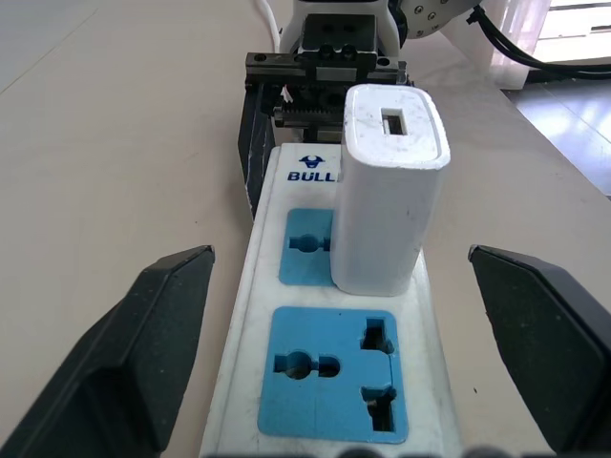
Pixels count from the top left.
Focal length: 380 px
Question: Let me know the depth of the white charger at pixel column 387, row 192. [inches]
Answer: It's 3.4 inches away.

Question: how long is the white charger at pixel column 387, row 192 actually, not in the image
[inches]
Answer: It measures roughly 2.3 inches.

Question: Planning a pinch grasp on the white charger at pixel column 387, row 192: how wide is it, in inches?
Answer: That'd be about 0.9 inches.

